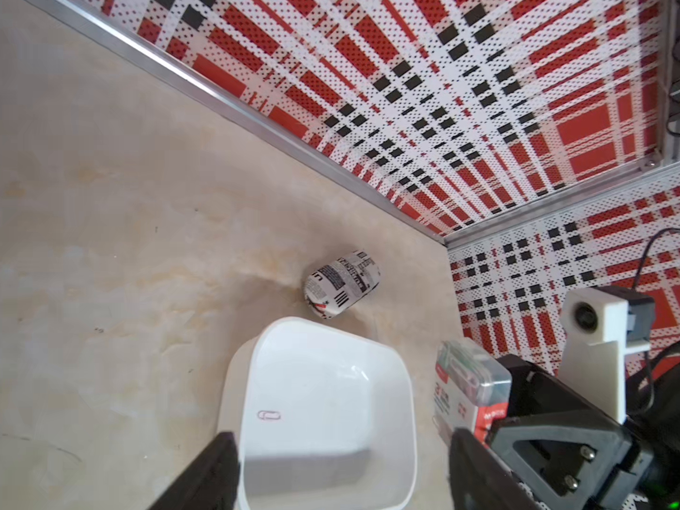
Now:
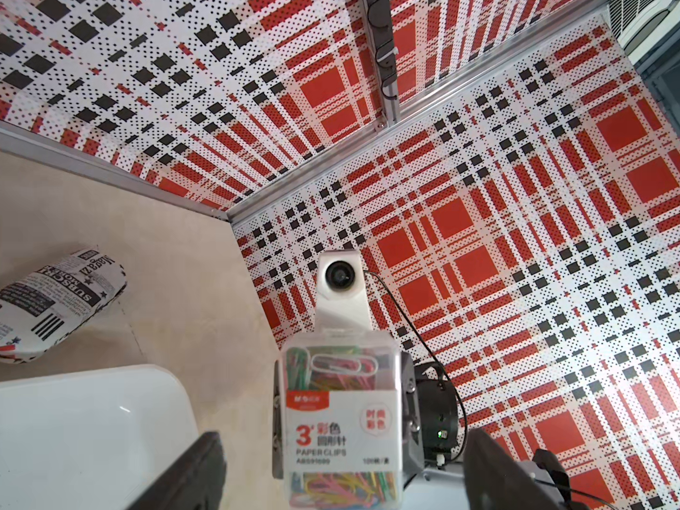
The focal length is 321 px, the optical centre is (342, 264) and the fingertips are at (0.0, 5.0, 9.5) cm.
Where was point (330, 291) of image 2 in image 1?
[577, 330]
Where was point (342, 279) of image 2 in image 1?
[590, 321]
